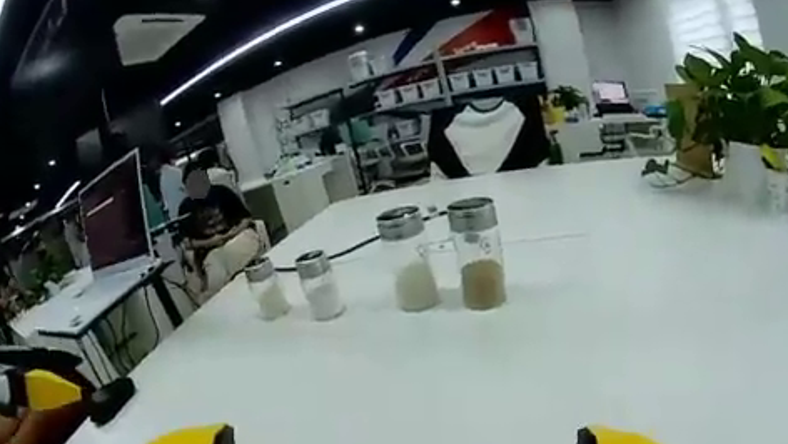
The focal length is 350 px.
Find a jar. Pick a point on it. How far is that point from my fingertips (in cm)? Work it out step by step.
Where the fingertips would meet: pixel (434, 415), depth ≈ 12.8 cm
Jar: pixel (473, 217), depth ≈ 37.0 cm
Forward = object depth − fingertip depth = 37.0 − 12.8 = 24.2 cm
Right of the fingertips ≈ 6.2 cm
Down from the fingertips ≈ -11.5 cm
Total distance = √(forward² + right² + down²) = √(24.2² + 6.2² + (-11.5)²) = 27.5 cm
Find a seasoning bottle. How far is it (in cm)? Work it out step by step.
Pixel: (314, 267)
Edges: (308, 252), (330, 318)
Apparent size = √((330 − 308)² + (318 − 252)²) = 70 px
Actual size ≈ 9.6 cm
Depth = focal length × actual size / apparent size = 350 × 9.6 / 70 = 48.0 cm
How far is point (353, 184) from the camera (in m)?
4.298
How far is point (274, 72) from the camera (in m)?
4.827
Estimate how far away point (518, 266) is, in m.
0.487
